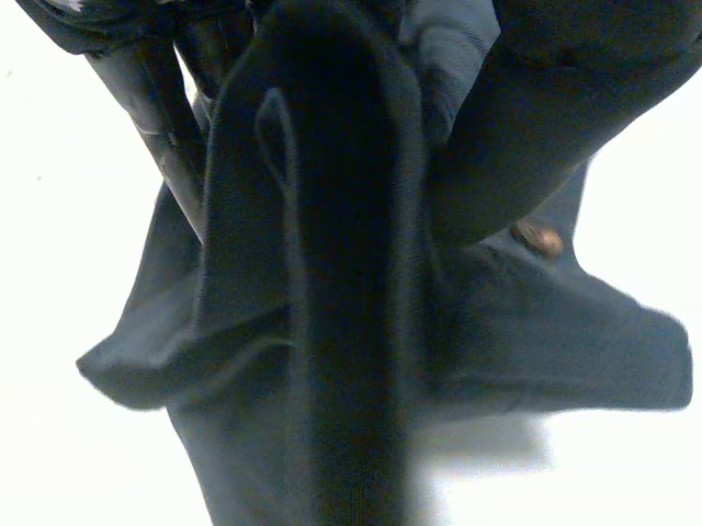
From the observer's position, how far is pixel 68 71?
52.7 centimetres

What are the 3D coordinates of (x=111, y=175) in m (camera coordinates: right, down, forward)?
(-0.330, -0.125, 0.586)

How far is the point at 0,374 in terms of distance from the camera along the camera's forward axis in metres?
0.37

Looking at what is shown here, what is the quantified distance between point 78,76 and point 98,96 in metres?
0.03

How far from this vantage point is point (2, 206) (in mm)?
532

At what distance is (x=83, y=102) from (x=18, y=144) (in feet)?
0.30

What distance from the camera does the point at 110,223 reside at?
1.970 ft

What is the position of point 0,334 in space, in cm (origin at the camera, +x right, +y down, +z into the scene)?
(-36.2, 7.0, 43.9)

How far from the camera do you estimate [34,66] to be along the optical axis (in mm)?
509

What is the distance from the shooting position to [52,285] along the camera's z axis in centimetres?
50.9

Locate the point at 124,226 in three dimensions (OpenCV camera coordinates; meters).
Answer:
(-0.319, -0.057, 0.600)

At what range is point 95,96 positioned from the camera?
0.55 meters

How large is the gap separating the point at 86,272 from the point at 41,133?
0.19 metres

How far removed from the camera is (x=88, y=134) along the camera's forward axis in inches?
21.96

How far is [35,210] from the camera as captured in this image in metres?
0.55
